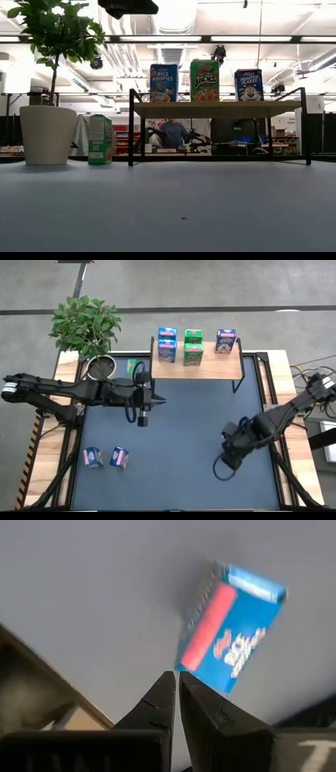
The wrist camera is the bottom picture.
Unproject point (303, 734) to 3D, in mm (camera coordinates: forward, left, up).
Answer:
(37, -21, -14)

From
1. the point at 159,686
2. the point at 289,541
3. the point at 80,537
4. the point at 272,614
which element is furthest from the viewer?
the point at 80,537

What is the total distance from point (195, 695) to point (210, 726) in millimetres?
19

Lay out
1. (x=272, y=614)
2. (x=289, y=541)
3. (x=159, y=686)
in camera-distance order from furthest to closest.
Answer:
1. (x=289, y=541)
2. (x=272, y=614)
3. (x=159, y=686)

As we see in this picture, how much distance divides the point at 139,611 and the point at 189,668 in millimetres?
145

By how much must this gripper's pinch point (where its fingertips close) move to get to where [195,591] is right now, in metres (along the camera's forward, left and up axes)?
(0.138, -0.023, 0.077)

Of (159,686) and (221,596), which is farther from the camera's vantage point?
(221,596)

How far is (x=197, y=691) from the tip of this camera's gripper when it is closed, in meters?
0.03

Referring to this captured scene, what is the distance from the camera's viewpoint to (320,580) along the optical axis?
0.735ft

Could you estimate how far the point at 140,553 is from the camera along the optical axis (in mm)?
241

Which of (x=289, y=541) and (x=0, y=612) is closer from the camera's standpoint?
(x=289, y=541)

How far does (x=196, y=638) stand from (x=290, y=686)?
19.5 centimetres

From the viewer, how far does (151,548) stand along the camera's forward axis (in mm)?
237

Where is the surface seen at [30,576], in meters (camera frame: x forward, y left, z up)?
(0.270, 0.166, 0.084)

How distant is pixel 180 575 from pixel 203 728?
0.663ft

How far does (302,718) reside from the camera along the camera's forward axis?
288mm

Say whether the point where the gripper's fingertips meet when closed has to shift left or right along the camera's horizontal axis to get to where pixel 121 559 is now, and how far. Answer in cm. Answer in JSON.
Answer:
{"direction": "left", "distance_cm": 5.7}

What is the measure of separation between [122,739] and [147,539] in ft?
0.77

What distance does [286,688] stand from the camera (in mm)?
275

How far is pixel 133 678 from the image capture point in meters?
0.31

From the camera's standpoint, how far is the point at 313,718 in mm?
280

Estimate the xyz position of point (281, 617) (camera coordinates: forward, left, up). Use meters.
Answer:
(0.243, -0.118, 0.030)

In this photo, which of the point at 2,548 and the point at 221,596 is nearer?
the point at 221,596

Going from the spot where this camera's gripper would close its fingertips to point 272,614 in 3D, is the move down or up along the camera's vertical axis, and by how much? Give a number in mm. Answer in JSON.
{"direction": "up", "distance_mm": 35}

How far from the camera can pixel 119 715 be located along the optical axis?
1.108 feet

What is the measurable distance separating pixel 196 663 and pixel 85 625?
196 millimetres

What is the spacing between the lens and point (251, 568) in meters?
0.23
